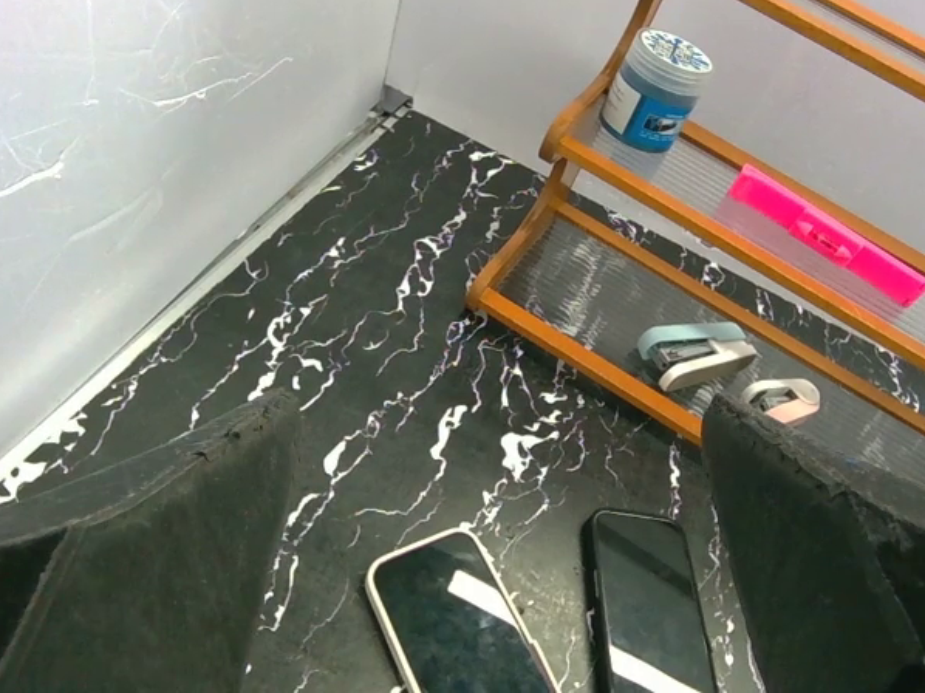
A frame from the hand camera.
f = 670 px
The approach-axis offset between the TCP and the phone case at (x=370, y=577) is 54mm.
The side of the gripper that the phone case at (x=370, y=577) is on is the left.
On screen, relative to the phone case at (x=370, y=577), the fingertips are higher.
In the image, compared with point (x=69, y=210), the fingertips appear lower.
